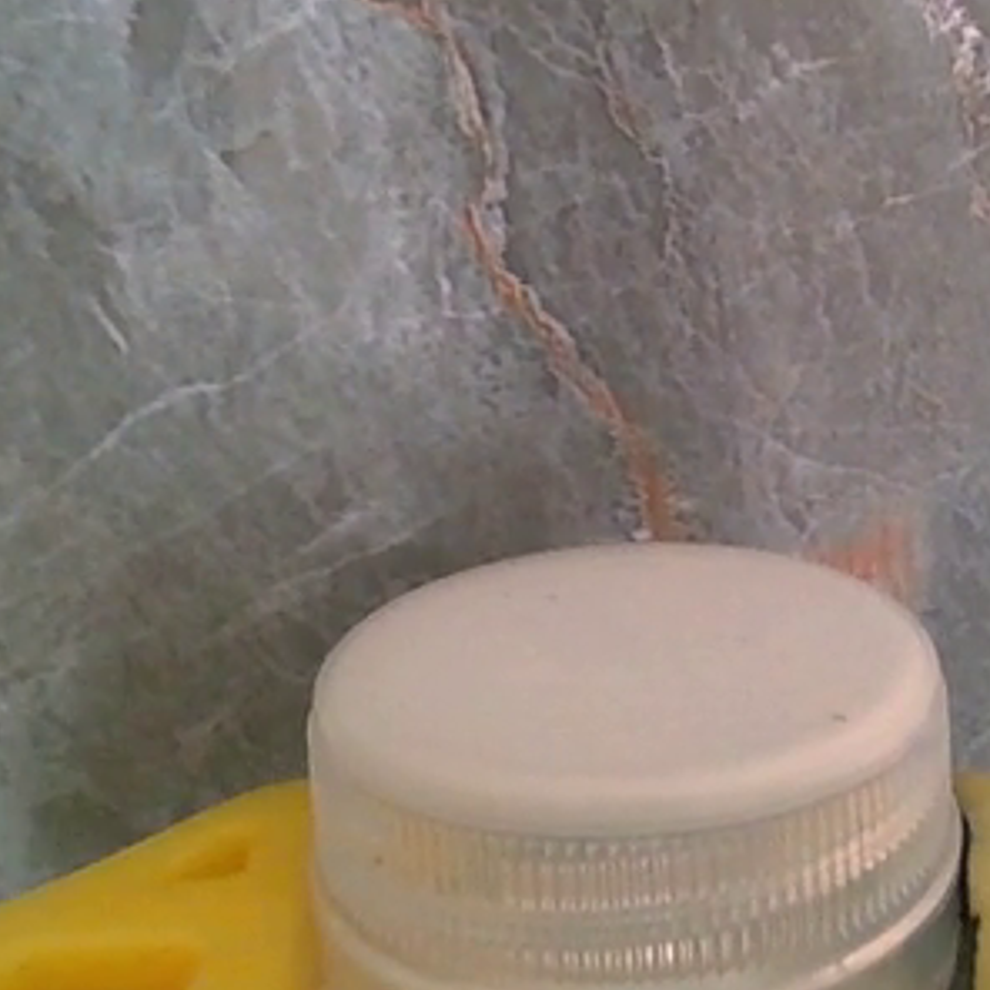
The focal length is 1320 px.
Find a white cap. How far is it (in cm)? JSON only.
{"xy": [637, 730], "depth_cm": 7.2}
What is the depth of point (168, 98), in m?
0.090
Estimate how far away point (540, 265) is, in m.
0.104
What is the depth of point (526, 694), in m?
0.075
